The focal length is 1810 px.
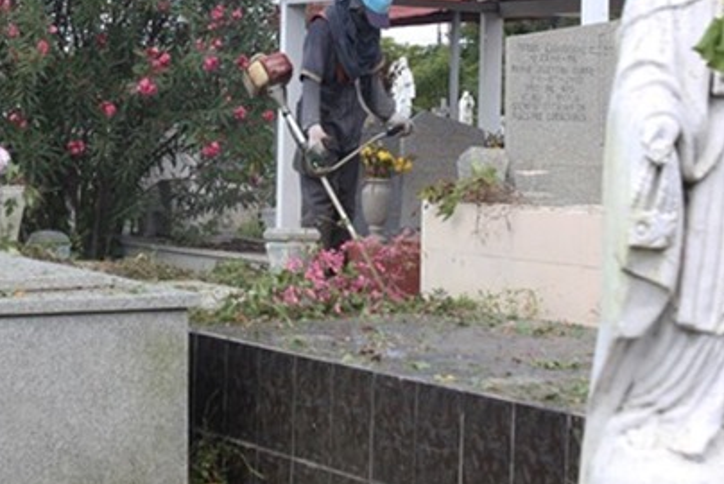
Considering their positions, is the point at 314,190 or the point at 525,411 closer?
the point at 525,411

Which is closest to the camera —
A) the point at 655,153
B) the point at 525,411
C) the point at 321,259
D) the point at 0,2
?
the point at 655,153

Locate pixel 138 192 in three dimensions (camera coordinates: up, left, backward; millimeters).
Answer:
(457, 2070, -16769)

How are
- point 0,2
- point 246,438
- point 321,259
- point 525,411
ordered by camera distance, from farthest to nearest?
point 0,2 → point 321,259 → point 246,438 → point 525,411

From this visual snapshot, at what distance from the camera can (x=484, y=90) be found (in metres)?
18.1

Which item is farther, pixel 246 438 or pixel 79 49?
pixel 79 49

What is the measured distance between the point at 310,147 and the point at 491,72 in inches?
342

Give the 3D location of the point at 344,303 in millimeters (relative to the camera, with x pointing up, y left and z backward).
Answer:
(-286, 79, -8401)

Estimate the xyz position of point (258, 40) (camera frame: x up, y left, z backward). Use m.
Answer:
(1.88, 0.96, -16.83)

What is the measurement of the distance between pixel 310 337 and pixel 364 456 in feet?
3.57

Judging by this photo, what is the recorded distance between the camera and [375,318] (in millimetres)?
8124

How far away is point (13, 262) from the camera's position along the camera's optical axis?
7.98 m

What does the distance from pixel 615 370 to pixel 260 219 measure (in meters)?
14.7

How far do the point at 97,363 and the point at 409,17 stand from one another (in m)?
13.3

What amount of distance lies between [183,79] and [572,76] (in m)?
6.22

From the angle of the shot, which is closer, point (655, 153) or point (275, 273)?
point (655, 153)

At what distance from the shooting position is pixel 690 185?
177 inches

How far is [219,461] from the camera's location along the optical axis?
282 inches

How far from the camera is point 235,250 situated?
16.4m

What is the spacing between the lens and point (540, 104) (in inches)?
422

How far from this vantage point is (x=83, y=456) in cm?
676

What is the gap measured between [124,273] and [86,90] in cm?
473

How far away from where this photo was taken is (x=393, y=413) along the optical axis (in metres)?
6.17
